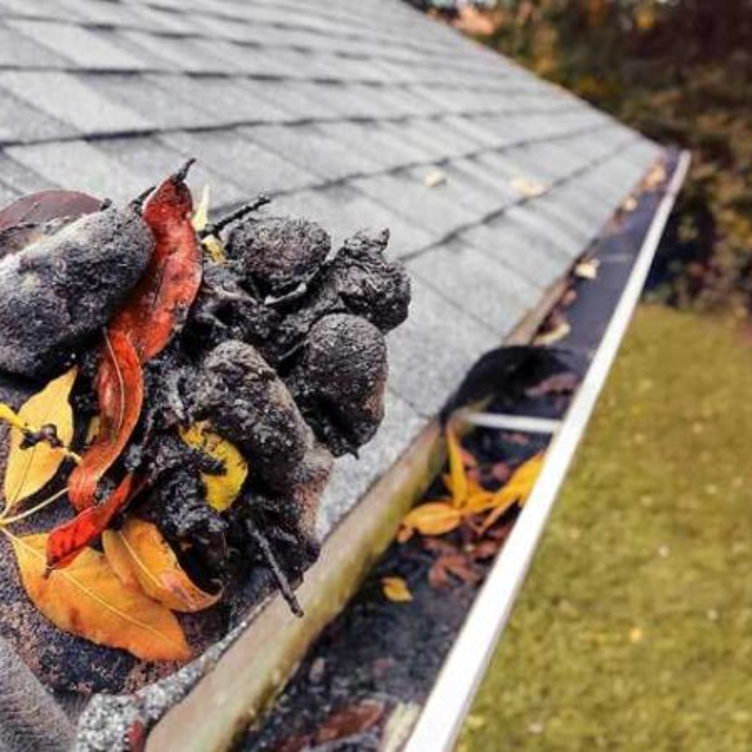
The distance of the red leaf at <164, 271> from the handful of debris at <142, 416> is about 42 mm.
